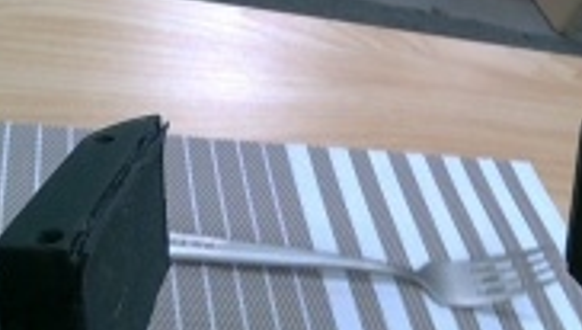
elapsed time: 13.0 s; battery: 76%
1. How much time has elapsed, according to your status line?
The elapsed time is 13.0 s.
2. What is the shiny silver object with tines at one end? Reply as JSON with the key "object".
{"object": "fork"}
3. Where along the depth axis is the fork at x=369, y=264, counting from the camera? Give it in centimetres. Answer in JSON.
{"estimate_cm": 30.5}
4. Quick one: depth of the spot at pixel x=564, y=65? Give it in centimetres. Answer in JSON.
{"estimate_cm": 49.3}
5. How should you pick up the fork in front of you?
Close your fingers gently around its handle and lift it straight up, keeping the tines clear of the mat.
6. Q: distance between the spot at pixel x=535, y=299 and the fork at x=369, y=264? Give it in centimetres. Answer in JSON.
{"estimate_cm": 8.4}
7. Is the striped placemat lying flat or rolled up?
Lying flat
